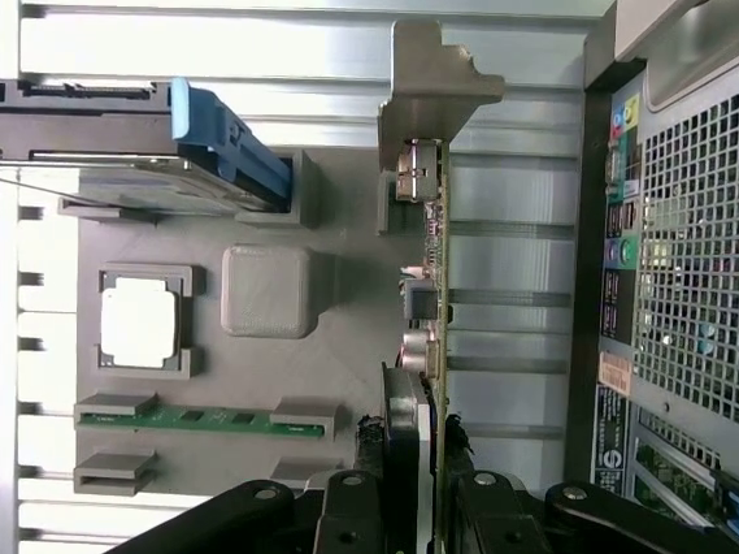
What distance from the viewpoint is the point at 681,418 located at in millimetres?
193

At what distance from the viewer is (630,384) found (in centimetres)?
23.8

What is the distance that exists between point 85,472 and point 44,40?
10.08 inches

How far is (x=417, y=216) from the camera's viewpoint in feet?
0.889

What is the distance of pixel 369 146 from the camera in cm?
30.1

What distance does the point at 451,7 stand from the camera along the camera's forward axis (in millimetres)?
295

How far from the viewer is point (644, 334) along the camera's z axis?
0.228 m

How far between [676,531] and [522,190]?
0.764 feet

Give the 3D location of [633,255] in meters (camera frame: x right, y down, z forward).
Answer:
(0.127, -0.010, 0.241)

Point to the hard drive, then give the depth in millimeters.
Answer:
(88,145), 151 millimeters

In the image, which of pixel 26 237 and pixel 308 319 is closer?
pixel 308 319

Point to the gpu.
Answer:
(429, 242)

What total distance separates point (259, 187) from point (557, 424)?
0.216 metres

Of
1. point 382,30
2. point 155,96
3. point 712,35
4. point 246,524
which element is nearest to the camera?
point 246,524

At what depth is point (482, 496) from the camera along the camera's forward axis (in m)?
0.099

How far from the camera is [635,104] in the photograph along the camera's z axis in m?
0.245

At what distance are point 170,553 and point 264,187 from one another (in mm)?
167

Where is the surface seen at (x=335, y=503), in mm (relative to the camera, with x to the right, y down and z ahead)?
(-6, 43, 95)
